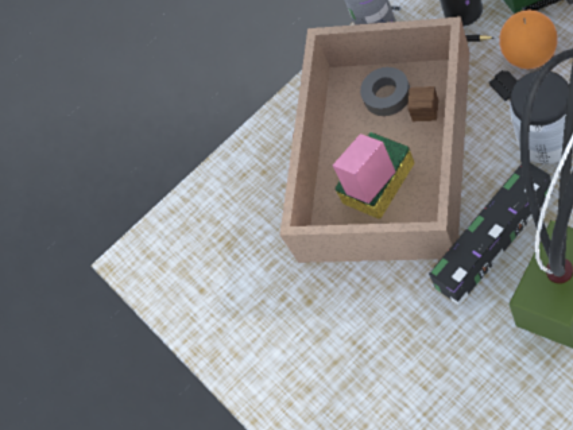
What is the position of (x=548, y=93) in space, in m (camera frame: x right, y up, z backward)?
(0.302, 0.141, -1.293)

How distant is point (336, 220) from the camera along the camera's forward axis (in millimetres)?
1412

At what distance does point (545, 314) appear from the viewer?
119.9 centimetres

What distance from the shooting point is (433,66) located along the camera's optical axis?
1.478 metres

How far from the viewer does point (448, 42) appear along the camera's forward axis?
56.84 inches

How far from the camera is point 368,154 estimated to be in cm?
132.4

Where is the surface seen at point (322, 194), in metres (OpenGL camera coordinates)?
(0.046, 0.026, -1.436)

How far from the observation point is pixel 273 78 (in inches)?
97.52

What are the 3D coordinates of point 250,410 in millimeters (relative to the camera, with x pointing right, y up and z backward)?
(-43, -230, -1329)

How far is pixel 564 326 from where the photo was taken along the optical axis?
46.98 inches

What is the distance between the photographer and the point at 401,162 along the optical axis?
4.529 ft

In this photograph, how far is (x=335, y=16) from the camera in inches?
98.71
